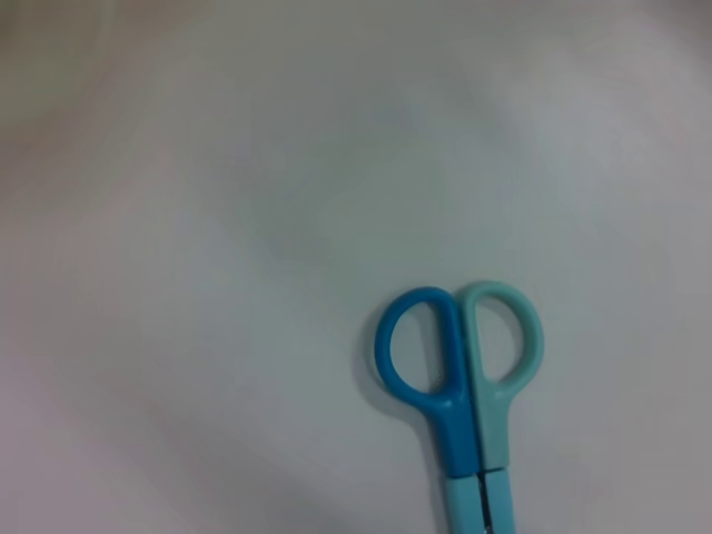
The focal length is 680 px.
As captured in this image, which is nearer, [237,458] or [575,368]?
[237,458]

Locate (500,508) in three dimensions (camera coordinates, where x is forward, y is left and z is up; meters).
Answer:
(0.193, -0.043, -0.068)

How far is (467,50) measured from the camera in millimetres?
214

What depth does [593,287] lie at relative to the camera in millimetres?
215

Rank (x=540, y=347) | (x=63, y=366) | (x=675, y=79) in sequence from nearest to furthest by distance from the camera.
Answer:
(x=63, y=366) < (x=540, y=347) < (x=675, y=79)

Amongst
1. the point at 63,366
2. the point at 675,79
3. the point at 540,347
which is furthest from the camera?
the point at 675,79

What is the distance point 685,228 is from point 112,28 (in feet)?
0.614

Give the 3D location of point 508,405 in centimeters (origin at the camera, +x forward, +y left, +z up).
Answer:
(19.9, -4.7, -4.0)

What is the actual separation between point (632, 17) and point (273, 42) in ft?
0.400

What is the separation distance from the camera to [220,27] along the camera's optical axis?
0.197 meters

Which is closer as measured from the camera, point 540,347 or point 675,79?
point 540,347

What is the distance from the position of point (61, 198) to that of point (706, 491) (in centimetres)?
21.3

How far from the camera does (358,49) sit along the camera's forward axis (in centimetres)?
20.6

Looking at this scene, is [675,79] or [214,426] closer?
[214,426]

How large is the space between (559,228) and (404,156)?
5.5 centimetres

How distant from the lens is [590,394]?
0.693 ft

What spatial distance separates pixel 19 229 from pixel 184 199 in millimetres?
43

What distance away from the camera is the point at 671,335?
0.721ft

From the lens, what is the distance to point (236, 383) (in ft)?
0.614

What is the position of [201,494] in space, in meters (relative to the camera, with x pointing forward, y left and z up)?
(0.183, 0.039, -0.060)

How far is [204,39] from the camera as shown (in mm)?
196

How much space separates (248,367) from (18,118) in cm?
9.0

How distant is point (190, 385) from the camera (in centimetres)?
18.5
